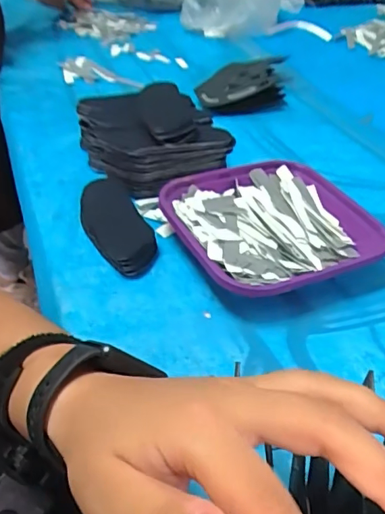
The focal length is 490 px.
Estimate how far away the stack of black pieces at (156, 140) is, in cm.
58.0
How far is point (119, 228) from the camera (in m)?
0.48
